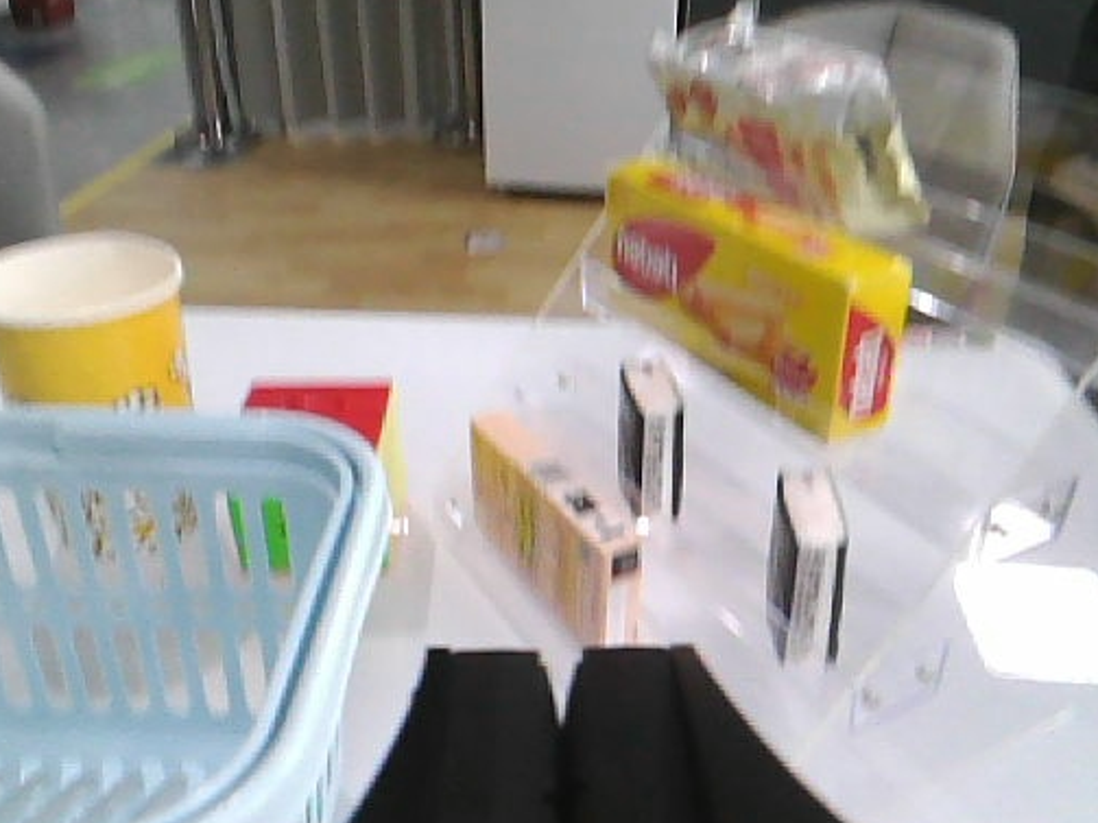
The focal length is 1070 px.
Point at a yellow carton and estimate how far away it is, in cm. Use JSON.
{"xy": [782, 300], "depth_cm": 49.7}
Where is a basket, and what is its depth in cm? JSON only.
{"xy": [94, 701], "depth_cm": 51.5}
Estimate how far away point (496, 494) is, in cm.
63.3
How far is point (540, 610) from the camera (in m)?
0.617
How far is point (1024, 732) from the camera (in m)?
0.552
